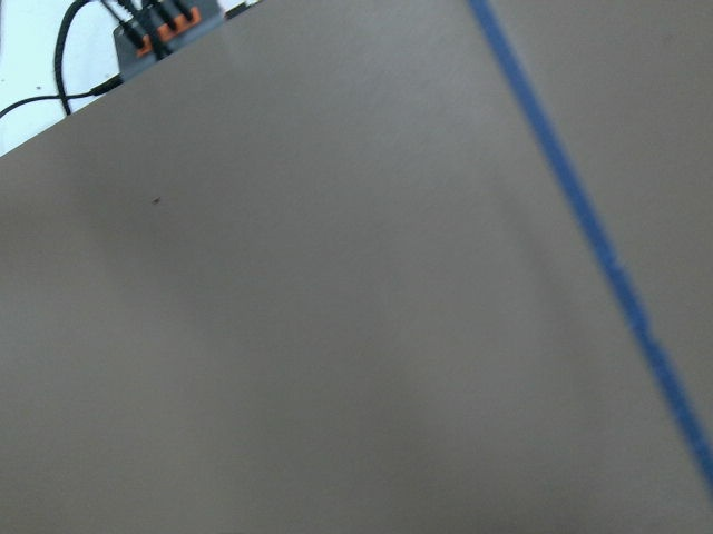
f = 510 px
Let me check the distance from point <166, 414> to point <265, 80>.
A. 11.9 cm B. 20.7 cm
B. 20.7 cm
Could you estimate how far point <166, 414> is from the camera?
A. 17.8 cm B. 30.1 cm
B. 30.1 cm
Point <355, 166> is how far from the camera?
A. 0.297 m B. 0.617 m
A. 0.297 m
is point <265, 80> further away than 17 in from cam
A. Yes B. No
B. No
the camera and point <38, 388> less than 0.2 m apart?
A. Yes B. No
B. No
